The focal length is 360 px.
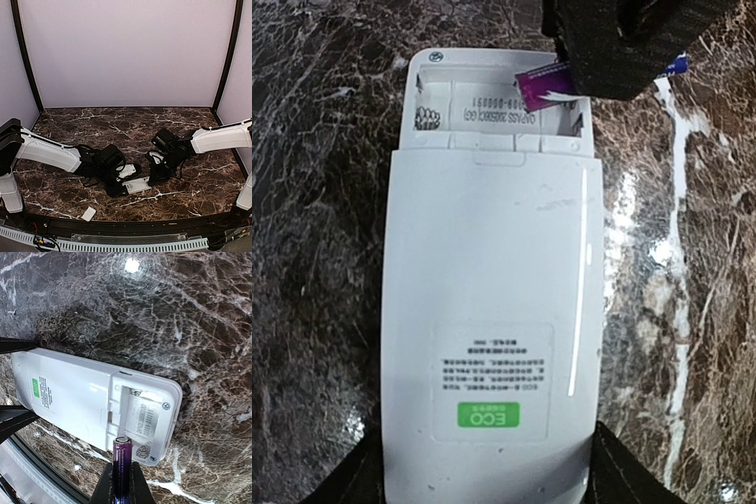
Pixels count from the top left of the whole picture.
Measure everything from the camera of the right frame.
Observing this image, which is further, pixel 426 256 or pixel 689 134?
pixel 689 134

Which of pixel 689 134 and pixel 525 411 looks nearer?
pixel 525 411

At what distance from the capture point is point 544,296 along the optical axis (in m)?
0.084

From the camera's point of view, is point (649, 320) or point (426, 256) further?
point (649, 320)

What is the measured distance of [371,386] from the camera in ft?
0.310

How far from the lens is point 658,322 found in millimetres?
107

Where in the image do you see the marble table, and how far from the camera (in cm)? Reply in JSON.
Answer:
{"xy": [256, 263], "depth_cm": 9.3}

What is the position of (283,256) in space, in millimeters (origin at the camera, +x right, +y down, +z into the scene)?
(-66, 1, 95)

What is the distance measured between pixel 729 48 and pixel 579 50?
0.395 ft

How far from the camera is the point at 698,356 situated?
0.108 m

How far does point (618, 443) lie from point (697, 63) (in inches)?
5.55

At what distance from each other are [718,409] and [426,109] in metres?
0.141

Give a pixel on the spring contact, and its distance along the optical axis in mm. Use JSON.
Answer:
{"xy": [426, 117], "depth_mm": 93}

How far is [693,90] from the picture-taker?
118 mm

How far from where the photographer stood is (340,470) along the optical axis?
6.6 cm

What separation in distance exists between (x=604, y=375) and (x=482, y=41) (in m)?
0.116

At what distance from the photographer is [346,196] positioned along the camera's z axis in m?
0.099

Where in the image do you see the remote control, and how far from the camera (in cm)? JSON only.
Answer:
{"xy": [492, 315], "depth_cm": 8.3}

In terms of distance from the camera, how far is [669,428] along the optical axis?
10.5 cm

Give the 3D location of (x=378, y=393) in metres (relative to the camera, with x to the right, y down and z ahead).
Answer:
(-0.036, 0.041, 0.095)
